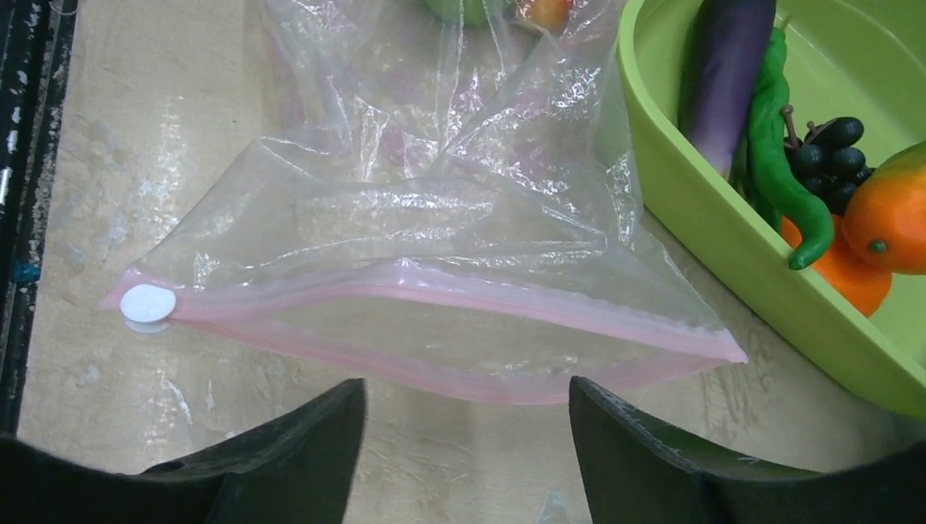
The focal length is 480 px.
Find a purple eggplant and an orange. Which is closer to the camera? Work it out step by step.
Purple eggplant: at (731, 32), depth: about 31.6 cm
Orange: at (856, 278), depth: about 26.7 cm
Comparison: 26.7 < 31.6
Closer to the camera: orange
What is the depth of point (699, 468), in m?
0.07
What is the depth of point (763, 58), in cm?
32.0
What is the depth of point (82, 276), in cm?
22.3
